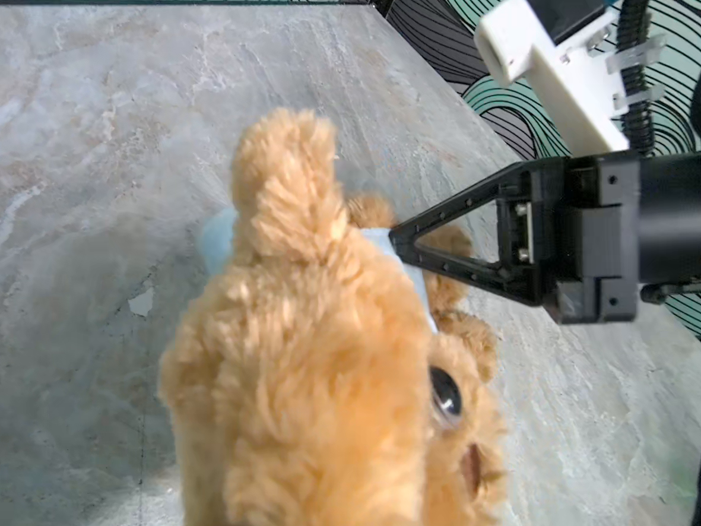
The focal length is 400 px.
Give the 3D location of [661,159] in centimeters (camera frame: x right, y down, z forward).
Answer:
(13.7, -4.3, 18.4)

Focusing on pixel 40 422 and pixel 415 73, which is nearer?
pixel 40 422

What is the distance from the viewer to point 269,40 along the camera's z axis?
0.50m

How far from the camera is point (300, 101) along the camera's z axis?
0.46 metres

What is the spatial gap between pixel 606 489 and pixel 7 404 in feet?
1.45

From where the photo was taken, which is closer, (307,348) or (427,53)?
(307,348)

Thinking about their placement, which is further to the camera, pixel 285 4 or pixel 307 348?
pixel 285 4

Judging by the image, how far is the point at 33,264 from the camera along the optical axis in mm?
245

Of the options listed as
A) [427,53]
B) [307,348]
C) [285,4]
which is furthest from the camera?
[427,53]

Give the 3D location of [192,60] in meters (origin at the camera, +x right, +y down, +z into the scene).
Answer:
(-0.170, -0.202, 0.415)

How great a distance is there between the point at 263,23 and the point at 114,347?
438mm

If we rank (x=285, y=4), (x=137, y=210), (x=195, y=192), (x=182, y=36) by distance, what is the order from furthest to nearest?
(x=285, y=4) → (x=182, y=36) → (x=195, y=192) → (x=137, y=210)

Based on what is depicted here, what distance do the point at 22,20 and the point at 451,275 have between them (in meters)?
0.43

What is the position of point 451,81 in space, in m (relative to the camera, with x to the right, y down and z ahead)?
(0.178, -0.303, 0.725)

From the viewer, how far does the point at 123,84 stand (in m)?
0.36

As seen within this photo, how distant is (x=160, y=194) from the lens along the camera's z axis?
12.31 inches

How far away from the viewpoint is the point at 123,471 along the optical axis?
21.2 centimetres

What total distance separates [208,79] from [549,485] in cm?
47.0

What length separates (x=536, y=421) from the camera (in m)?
0.36

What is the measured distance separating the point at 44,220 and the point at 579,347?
1.629ft

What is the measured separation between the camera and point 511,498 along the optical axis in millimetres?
308

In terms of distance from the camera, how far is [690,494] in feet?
1.29

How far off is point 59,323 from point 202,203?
134mm
